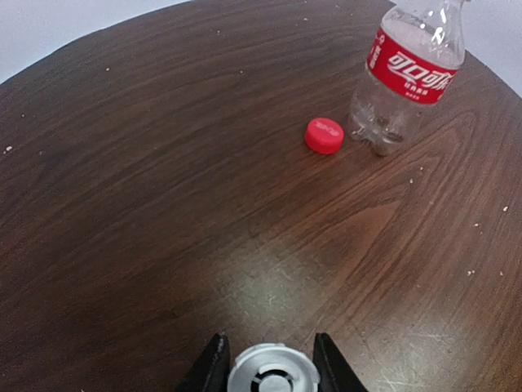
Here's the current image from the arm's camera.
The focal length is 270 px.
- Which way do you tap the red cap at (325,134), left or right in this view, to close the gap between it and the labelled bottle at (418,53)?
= right
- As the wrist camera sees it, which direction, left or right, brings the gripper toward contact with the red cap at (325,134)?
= right
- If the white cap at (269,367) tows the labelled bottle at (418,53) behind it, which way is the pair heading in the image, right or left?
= left
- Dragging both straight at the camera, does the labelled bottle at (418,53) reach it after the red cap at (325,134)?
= no
